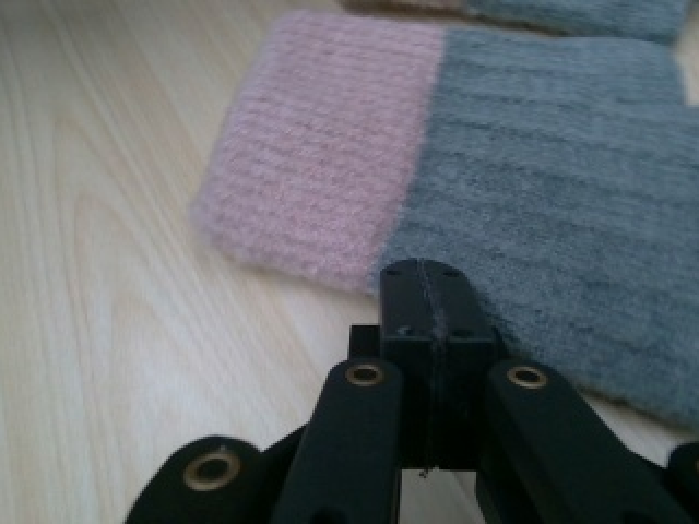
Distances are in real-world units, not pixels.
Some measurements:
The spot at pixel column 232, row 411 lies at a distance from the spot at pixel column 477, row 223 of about 7.2 centimetres.
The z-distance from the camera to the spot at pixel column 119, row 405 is 12.0 centimetres.
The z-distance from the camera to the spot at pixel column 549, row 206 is 10.2 centimetres.
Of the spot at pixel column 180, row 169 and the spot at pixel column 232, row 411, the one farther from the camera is the spot at pixel column 180, row 169.
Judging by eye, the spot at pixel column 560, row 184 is 10.5 centimetres from the camera.
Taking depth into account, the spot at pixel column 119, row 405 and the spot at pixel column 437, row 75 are 12.7 centimetres apart.
